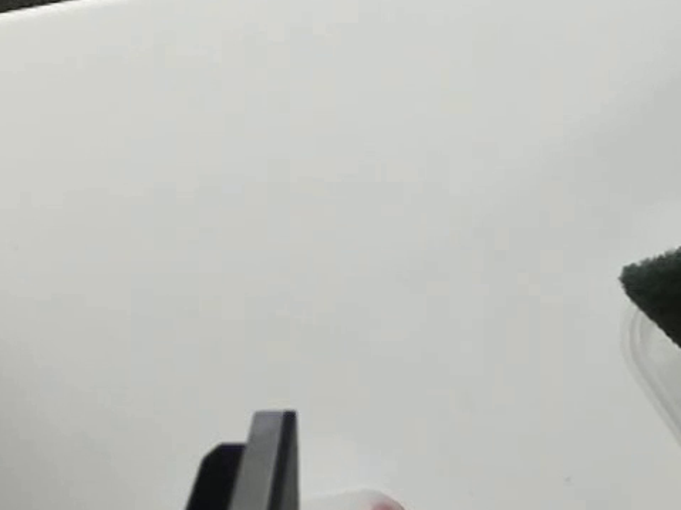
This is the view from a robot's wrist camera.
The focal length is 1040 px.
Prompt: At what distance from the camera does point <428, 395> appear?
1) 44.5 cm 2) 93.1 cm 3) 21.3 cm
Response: 1) 44.5 cm

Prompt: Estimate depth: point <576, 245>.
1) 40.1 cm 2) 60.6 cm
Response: 1) 40.1 cm

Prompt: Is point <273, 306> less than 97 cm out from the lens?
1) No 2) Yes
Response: 2) Yes

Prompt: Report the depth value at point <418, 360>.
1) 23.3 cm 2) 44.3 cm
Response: 2) 44.3 cm

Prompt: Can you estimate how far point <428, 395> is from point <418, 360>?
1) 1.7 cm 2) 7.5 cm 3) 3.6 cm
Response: 1) 1.7 cm

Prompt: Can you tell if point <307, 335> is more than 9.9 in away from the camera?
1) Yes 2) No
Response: 1) Yes

